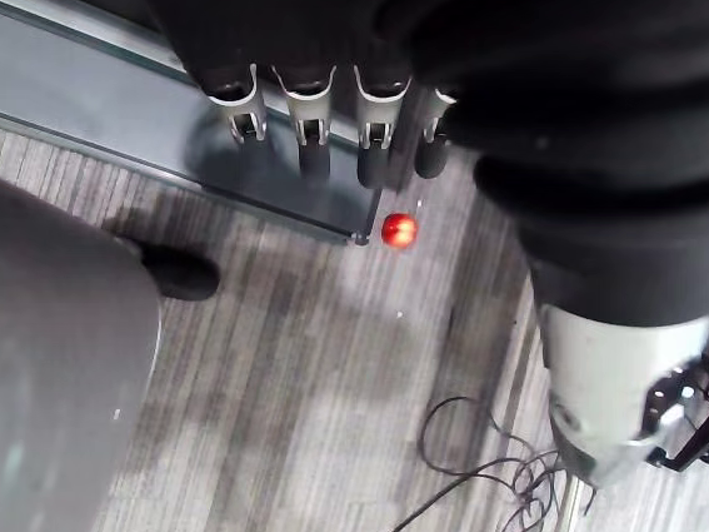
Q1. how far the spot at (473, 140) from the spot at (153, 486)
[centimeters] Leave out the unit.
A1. 70.1

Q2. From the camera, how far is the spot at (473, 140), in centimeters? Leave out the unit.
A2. 7.1

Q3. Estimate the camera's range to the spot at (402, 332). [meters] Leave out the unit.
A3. 0.705

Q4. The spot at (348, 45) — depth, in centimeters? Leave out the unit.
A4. 8.0

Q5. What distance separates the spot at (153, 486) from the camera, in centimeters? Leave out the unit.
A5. 57.7

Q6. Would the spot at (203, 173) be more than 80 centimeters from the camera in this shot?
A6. no

